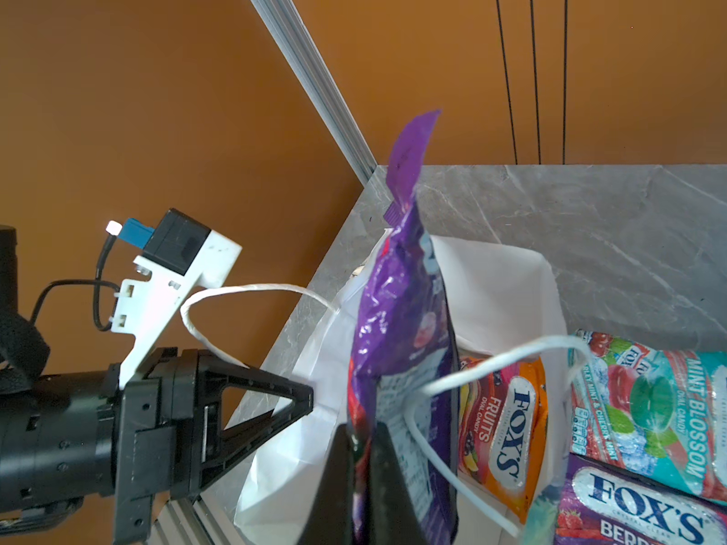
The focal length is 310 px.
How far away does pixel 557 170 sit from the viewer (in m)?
0.513

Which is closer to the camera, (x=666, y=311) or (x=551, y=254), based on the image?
(x=666, y=311)

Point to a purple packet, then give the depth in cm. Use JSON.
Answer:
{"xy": [401, 330], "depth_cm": 8.6}

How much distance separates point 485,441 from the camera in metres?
0.328

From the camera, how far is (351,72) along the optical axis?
56.7 centimetres

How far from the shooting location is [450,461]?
11.1 cm

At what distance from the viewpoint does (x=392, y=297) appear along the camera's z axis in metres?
0.083

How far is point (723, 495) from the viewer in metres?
0.262

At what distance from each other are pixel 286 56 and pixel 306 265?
15.05 inches

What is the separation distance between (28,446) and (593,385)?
1.435 ft

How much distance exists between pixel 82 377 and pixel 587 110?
598 mm

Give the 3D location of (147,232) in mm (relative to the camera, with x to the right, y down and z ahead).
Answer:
(-128, -23, 180)

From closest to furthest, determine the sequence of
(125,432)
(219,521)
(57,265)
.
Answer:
(125,432) < (57,265) < (219,521)

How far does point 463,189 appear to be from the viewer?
0.589 metres

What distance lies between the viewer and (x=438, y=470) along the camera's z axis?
0.346ft

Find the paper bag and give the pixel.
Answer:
[502, 283]

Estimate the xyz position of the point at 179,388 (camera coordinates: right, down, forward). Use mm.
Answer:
(-94, 55, 156)

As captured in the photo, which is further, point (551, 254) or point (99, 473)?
point (551, 254)

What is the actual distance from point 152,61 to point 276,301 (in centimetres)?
41.9
